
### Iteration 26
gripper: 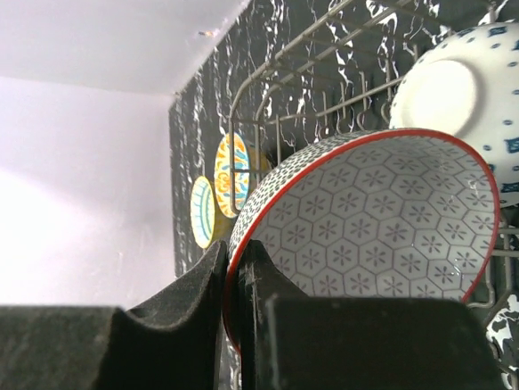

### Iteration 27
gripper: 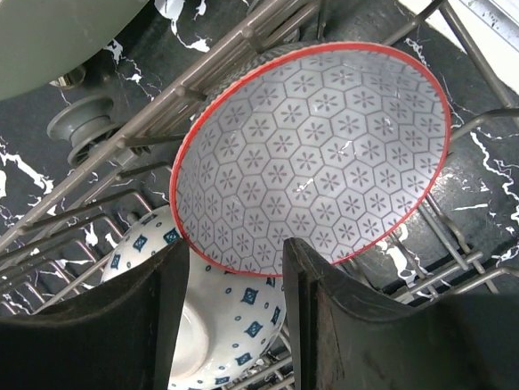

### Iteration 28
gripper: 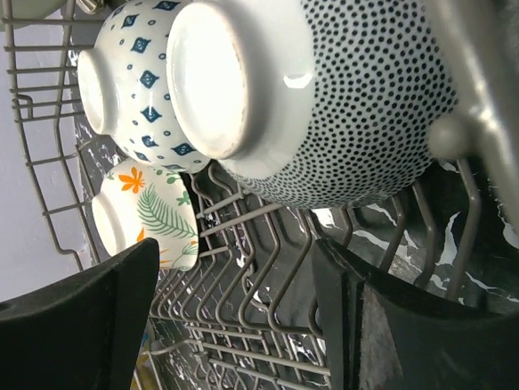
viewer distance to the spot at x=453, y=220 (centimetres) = 13.0
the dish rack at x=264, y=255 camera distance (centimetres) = 23.5
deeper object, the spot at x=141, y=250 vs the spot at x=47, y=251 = spot at x=47, y=251
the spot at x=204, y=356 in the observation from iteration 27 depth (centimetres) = 16.7
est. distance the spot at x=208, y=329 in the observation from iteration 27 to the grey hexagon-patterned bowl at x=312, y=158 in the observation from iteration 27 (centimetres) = 9.9
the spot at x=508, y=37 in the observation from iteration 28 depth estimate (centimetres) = 10.2
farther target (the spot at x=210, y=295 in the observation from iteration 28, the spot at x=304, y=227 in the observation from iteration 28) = spot at x=210, y=295 in the observation from iteration 28
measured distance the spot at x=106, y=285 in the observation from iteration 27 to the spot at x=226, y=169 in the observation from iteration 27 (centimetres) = 8.8
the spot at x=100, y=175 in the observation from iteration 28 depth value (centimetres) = 51.6
